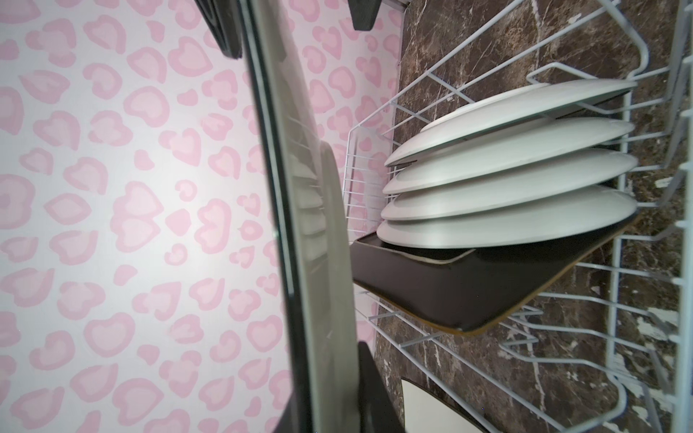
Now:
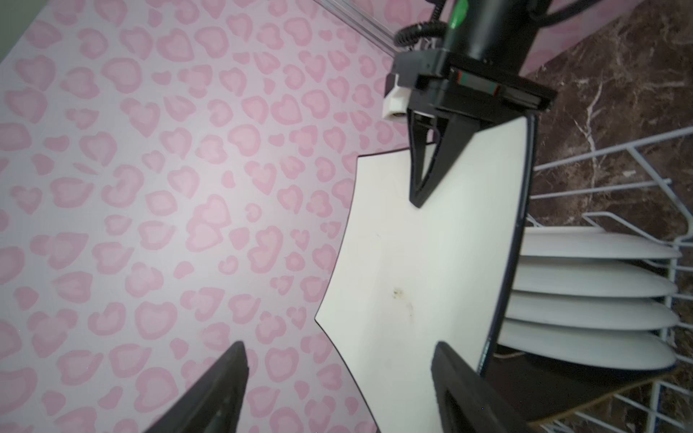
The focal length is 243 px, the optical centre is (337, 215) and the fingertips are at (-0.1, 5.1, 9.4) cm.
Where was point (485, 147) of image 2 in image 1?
out of view
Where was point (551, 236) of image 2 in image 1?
[488, 107]
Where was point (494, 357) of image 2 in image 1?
[441, 265]
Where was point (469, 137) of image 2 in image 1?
out of view
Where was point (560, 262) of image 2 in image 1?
[500, 134]
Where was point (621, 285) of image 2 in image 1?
[571, 139]
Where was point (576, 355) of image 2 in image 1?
[530, 234]
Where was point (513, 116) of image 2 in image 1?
out of view
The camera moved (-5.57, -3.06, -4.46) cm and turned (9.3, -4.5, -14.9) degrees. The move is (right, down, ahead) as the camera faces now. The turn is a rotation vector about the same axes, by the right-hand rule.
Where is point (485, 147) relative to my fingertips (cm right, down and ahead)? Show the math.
In image 1: out of view, so can't triangulate
Depth by eye ~ 15.6 cm
Right of the camera ~ 9.5 cm
Down from the camera ~ -4.1 cm
Offset = (right, down, depth) - fingertips = (9.5, -4.1, 15.6) - (-0.1, 5.1, 9.4) = (9.6, -9.2, 6.2) cm
Is that point where the fingertips would close? no
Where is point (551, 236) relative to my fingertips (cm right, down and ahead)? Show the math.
In image 1: (488, 107)
Lens distortion: small, but non-square pixels can throw off triangulation
Depth by eye ~ 21.9 cm
Right of the camera ~ 19.4 cm
Down from the camera ~ 1.7 cm
Offset = (right, down, depth) - fingertips = (19.4, 1.7, 21.9) - (-0.1, 5.1, 9.4) = (19.5, -3.4, 12.5) cm
Is that point where the fingertips would close? no
